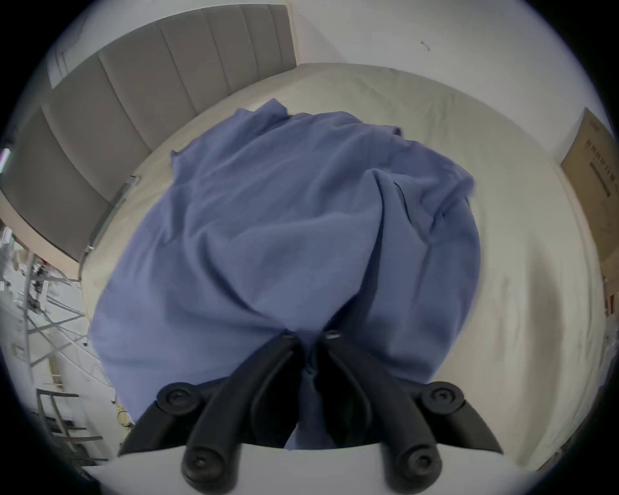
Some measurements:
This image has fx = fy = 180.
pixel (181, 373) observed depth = 9.3cm.
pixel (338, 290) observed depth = 9.2cm.
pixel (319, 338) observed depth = 8.5cm.
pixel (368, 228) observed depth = 9.9cm.
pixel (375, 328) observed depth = 9.0cm.
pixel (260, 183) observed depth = 15.5cm.
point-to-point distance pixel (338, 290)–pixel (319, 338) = 2.7cm.
